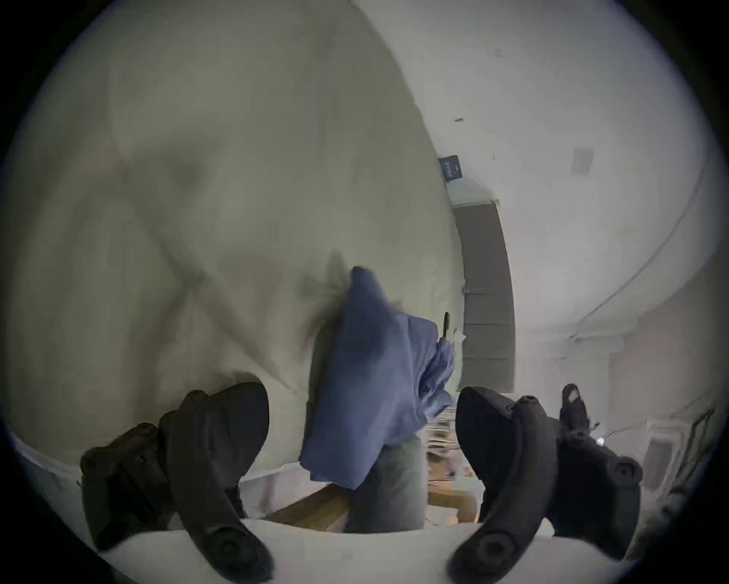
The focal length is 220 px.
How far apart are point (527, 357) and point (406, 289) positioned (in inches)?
206.24

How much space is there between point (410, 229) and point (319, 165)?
236 millimetres

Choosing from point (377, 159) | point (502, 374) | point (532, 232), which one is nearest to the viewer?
point (377, 159)

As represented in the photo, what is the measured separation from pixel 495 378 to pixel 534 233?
134.6 cm

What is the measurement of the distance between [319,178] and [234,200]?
0.259 feet

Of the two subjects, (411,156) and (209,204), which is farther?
(411,156)

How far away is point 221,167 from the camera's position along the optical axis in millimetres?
82

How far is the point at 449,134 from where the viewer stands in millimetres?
889

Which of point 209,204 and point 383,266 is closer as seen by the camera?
point 209,204

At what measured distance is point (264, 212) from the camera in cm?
11.0

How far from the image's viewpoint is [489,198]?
1234mm

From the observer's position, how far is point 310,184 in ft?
0.47

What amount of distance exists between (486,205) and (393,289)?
1.32m

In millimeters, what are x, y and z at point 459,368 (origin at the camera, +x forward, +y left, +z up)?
(881, -431, -342)

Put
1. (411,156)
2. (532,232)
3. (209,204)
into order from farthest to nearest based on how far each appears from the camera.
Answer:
1. (532,232)
2. (411,156)
3. (209,204)

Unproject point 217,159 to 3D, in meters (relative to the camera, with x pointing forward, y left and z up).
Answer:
(0.079, 0.076, 0.069)

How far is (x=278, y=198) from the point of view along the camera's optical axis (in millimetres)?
118

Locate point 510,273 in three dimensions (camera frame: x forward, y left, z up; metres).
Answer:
(0.982, -0.774, 0.105)

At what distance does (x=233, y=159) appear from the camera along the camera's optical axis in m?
0.09

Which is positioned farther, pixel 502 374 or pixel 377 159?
pixel 502 374

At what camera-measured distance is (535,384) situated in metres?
3.54

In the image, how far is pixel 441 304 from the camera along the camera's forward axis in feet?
1.97

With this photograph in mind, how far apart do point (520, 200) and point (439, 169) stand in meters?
0.73
